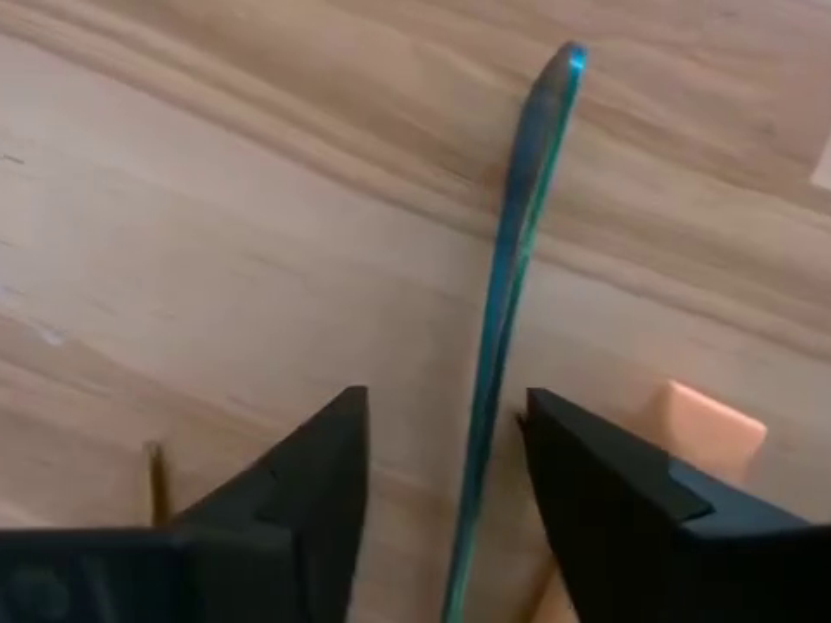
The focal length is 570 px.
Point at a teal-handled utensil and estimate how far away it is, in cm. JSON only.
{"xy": [509, 276], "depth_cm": 10.8}
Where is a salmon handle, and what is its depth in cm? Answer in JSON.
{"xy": [712, 424], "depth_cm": 10.7}
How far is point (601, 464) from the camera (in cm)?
7.4
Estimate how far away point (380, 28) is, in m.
0.11
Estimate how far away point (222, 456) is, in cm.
11.4
